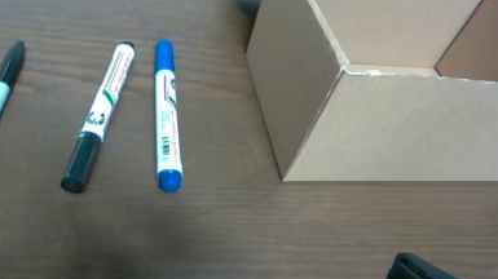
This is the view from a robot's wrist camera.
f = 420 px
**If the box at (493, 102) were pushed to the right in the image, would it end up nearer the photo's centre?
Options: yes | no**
no

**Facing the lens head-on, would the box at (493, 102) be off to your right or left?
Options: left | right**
left

